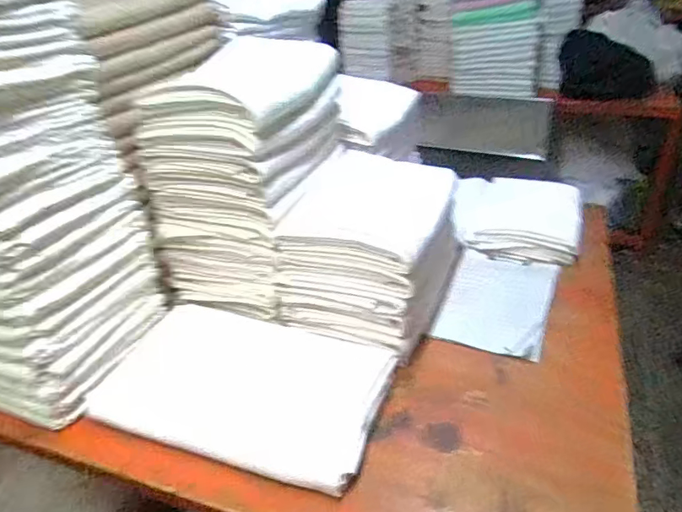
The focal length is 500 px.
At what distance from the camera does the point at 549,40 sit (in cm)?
247.3

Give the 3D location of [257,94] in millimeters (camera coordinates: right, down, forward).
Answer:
(-170, -334, 1042)

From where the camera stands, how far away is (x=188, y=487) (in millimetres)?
736

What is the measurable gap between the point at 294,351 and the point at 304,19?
2.969ft

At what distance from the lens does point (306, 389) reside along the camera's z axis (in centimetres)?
86.1

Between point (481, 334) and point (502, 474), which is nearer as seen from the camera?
point (502, 474)

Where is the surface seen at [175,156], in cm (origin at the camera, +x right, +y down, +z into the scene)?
(-30.0, -18.1, 92.8)

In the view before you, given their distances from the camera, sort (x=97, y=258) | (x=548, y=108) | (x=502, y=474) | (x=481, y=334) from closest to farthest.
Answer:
(x=502, y=474) < (x=97, y=258) < (x=481, y=334) < (x=548, y=108)

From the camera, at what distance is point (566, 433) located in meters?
0.73

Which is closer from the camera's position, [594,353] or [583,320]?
[594,353]

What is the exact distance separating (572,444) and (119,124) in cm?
91.8

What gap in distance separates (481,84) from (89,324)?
2431 millimetres

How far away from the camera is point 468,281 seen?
1.12m

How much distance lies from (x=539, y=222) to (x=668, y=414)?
51.54 inches

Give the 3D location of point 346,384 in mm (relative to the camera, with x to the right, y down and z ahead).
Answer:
(10, 213, 839)

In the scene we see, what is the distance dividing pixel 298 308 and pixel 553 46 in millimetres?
2280

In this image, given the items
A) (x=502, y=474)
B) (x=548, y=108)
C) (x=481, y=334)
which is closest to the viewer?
(x=502, y=474)

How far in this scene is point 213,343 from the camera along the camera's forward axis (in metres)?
0.96

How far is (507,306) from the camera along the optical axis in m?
1.02

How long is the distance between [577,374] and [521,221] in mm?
701

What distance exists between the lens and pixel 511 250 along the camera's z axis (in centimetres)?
120.6

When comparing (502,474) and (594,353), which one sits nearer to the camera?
(502,474)

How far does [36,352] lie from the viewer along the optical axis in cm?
76.7
